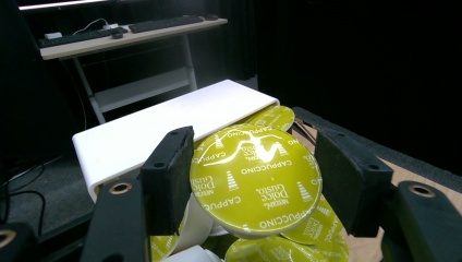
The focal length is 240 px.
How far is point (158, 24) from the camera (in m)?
1.436
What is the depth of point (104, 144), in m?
0.148
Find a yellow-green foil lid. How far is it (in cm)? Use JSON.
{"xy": [255, 177], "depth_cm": 8.5}
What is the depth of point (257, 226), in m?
0.075
